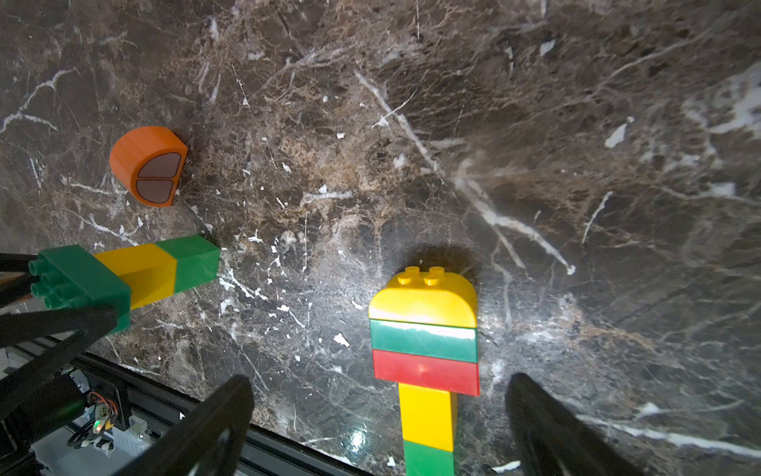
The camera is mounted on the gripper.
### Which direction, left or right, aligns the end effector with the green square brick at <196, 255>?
left

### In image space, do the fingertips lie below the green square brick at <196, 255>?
yes

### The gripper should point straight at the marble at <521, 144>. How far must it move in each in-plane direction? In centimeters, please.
right 7.8, up 6.4

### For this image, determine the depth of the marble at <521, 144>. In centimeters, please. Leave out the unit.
14.8

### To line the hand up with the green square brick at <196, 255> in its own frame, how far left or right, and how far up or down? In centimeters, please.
left 16.2, down 3.0

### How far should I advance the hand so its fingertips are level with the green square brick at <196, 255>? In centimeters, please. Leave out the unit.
13.8

